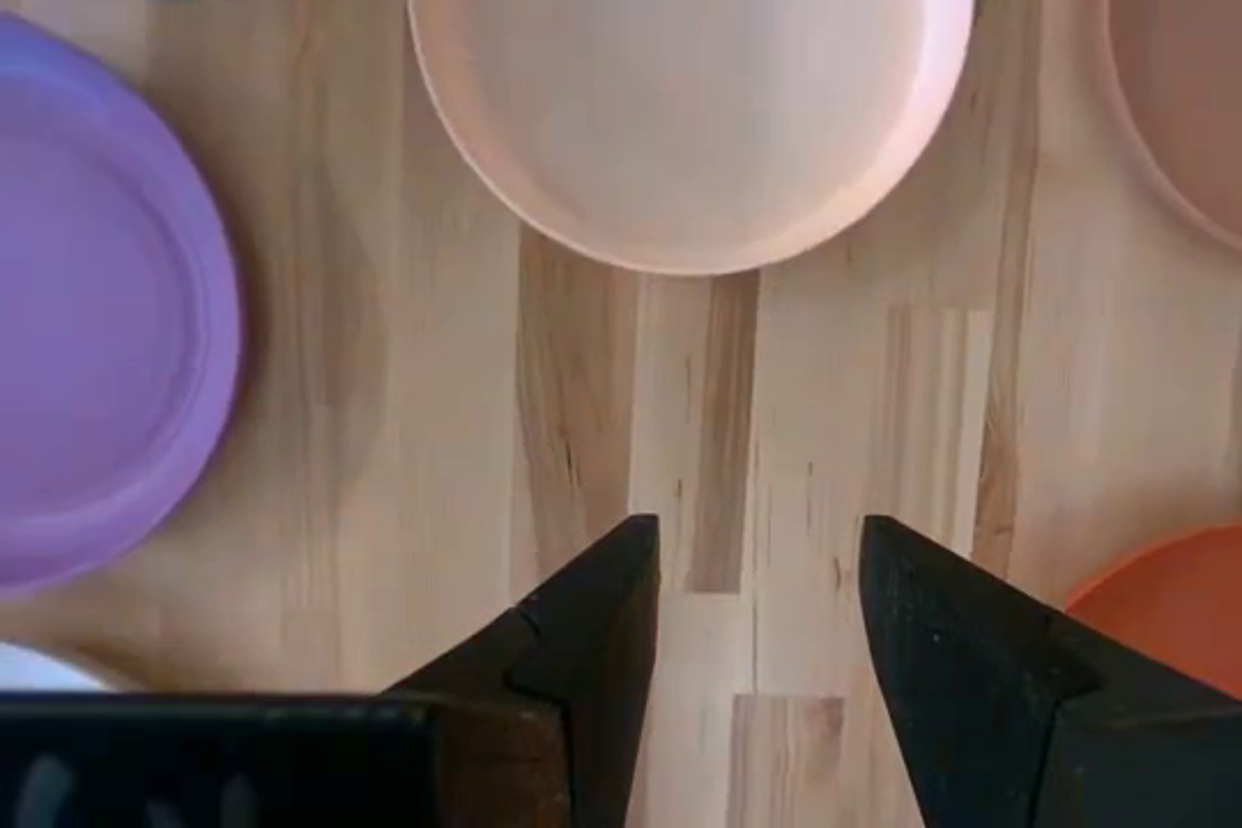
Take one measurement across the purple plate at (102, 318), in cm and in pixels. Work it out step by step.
Physical size ≈ 16.7 cm
Opposite edges: (101, 67), (101, 564)
Size in pixels = 564 − 67 = 497 px
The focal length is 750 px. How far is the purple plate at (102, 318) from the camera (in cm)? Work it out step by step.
Depth = focal length × physical size / size in pixels = 750 × 16.7 / 497 = 25.2 cm
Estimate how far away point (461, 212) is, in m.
0.27
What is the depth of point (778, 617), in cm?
28.7
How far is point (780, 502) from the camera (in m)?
0.28
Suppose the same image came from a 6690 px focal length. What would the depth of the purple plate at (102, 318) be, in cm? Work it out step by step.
Depth = focal length × physical size / size in pixels = 6690 × 16.7 / 497 = 224.8 cm
